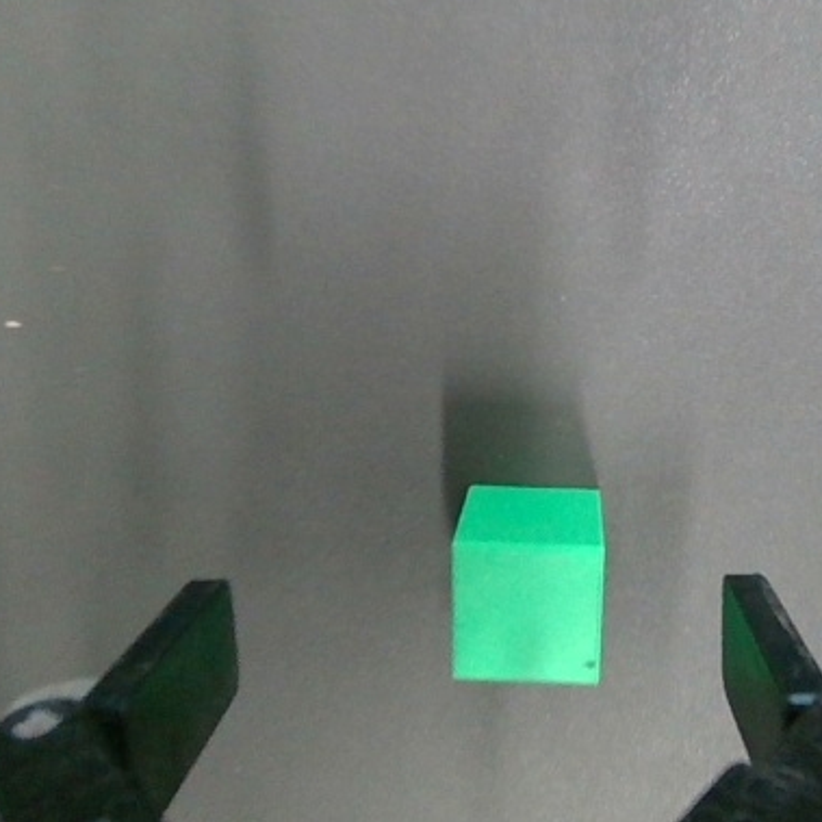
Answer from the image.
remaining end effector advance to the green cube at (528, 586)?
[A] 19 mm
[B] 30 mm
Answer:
B
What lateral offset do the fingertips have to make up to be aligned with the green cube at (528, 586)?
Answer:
right: 9 mm
